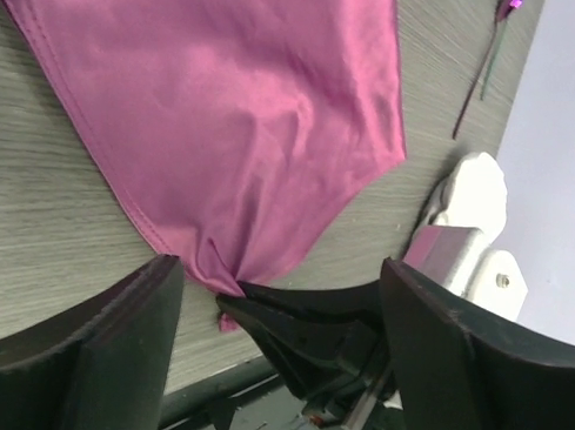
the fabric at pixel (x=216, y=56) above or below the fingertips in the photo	Above.
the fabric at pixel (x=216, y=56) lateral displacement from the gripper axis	Left: 3 centimetres.
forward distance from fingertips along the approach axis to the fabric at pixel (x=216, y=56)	13 centimetres.
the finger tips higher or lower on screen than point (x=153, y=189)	Lower.
